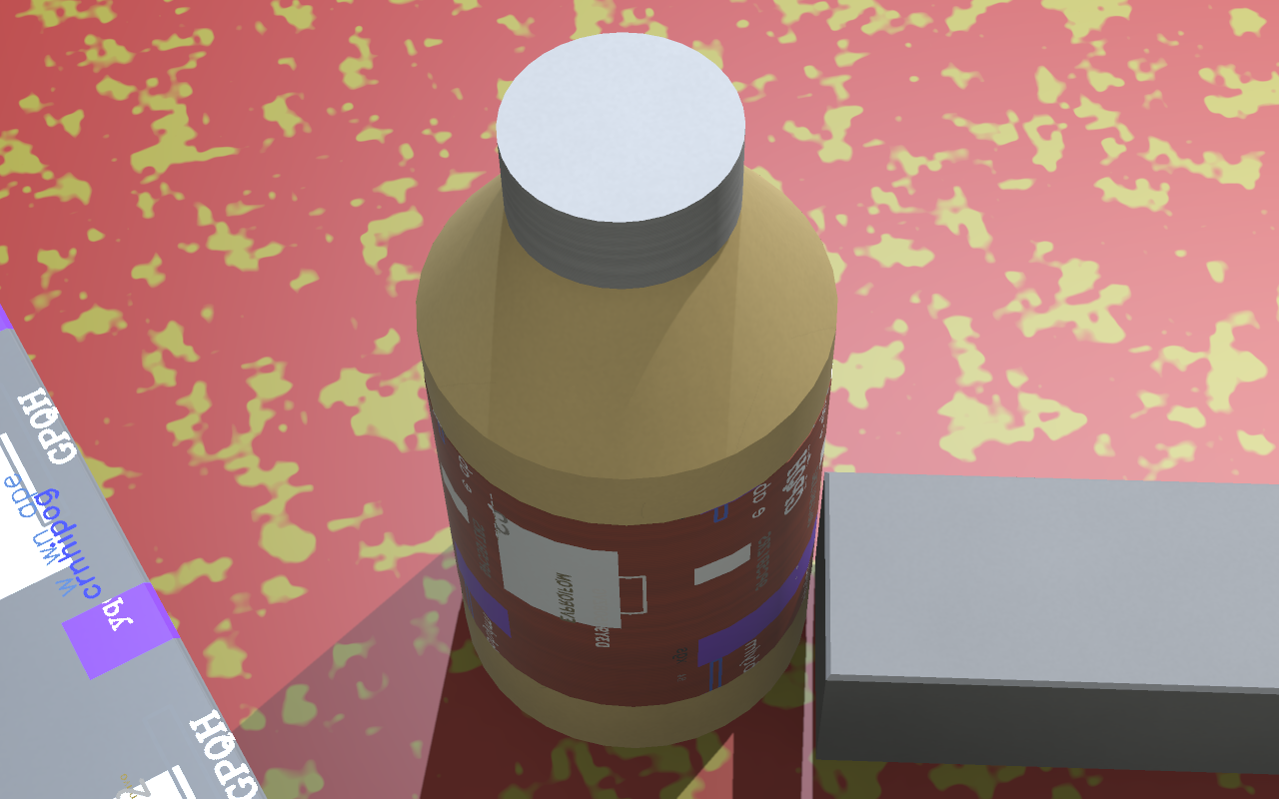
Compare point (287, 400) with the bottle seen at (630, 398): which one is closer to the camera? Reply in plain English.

Looking at point (287, 400) and the bottle seen at (630, 398), what sits nearer the lens is the bottle seen at (630, 398).

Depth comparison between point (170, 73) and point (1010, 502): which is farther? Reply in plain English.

Of point (170, 73) and point (1010, 502), the one farther from the camera is point (170, 73).

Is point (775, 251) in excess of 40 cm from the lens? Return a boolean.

false

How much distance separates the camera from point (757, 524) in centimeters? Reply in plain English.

The camera sees point (757, 524) at a depth of 29.6 cm.

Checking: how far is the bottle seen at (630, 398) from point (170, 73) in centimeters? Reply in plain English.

The distance of the bottle seen at (630, 398) from point (170, 73) is about 18.8 cm.

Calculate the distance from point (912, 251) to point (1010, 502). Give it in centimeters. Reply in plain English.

In the real scene, point (912, 251) and point (1010, 502) are separated by 7.7 cm, point to point.

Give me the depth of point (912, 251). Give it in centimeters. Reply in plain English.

The camera sees point (912, 251) at a depth of 39.6 cm.

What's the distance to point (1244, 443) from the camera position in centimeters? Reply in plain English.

The z-distance from the camera to point (1244, 443) is 37.2 cm.

